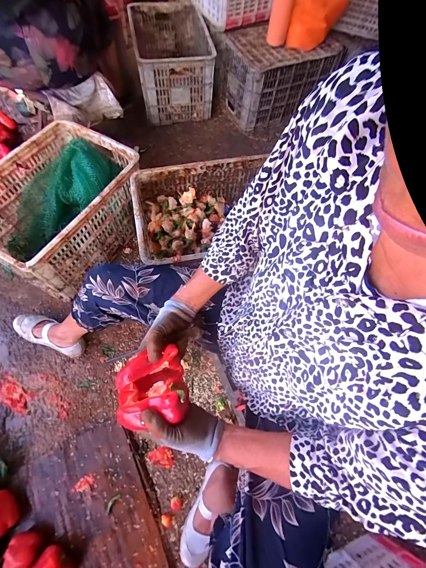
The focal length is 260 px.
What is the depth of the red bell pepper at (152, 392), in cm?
42.5
